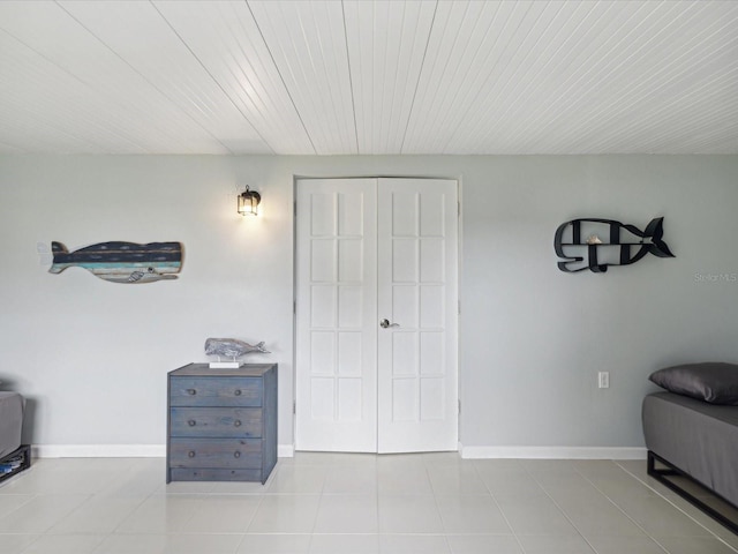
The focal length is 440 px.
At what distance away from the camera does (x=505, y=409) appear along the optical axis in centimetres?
338

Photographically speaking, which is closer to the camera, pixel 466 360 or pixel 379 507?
pixel 379 507

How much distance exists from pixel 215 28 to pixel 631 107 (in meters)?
2.24

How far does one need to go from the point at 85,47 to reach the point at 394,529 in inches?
109

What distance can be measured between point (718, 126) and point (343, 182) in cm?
254

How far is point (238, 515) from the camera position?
254cm

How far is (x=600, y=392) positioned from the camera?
3.37 metres

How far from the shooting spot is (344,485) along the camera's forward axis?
2.93m

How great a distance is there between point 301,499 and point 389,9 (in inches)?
105

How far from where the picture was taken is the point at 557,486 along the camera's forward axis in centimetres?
292

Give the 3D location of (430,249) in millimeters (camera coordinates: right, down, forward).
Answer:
(494, -217, 3516)

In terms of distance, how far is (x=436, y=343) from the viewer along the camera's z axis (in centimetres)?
350

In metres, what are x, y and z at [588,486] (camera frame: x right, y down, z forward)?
(1.46, 1.39, 2.92)

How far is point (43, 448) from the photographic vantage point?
3350 millimetres

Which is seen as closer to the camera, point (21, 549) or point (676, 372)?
point (21, 549)

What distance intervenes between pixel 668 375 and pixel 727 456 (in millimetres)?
761

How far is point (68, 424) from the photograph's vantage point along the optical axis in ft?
11.0

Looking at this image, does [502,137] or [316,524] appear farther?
[502,137]

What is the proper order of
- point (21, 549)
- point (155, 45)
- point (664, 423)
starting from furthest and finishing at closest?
point (664, 423)
point (21, 549)
point (155, 45)

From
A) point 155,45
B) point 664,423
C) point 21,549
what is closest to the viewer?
point 155,45

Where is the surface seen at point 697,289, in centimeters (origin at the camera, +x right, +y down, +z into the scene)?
(251, 9, 336)

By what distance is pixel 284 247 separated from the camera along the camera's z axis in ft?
11.3

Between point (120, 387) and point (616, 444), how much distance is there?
384 cm
